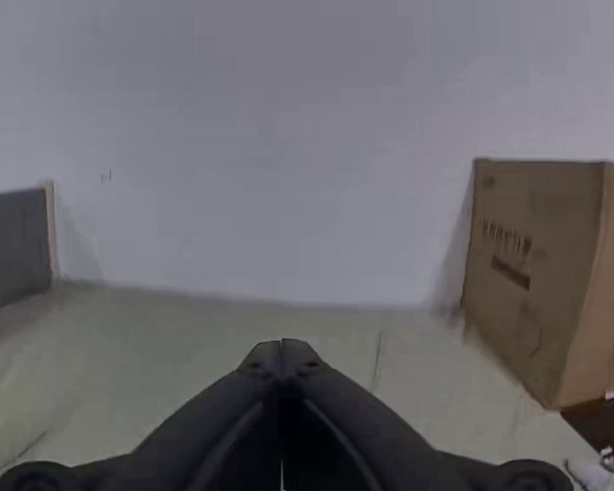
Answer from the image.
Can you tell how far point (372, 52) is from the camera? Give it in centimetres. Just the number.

100.8

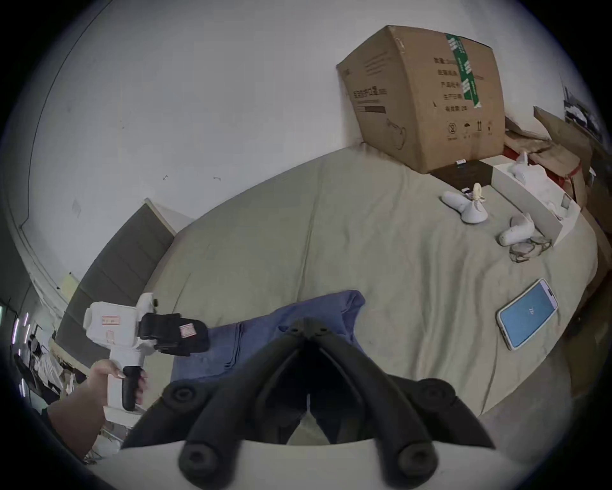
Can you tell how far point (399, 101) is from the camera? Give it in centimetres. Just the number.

41.3

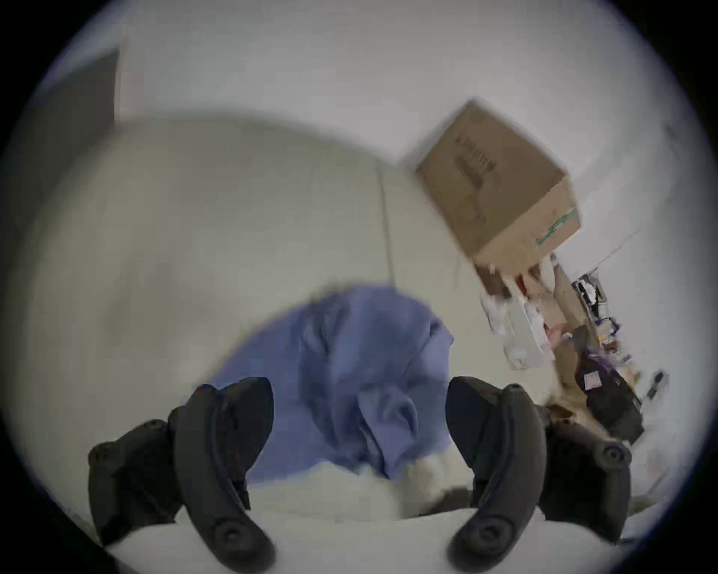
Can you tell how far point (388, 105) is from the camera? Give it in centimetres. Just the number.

68.3

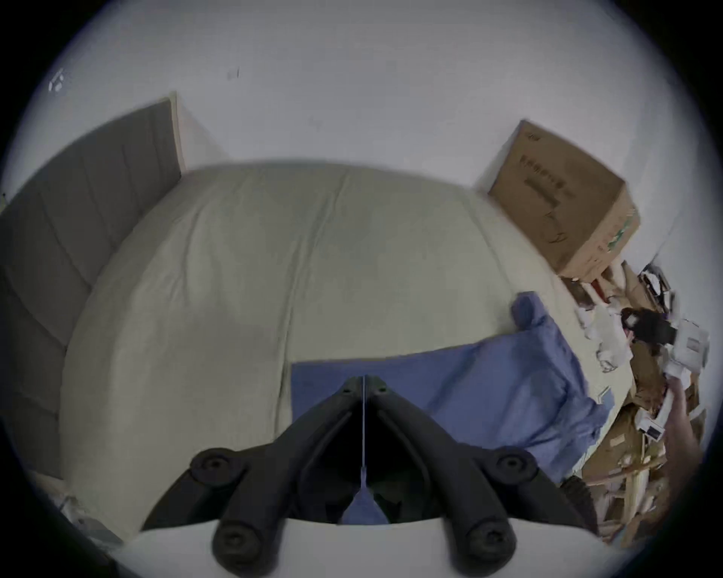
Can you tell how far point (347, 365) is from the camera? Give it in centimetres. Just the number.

29.1

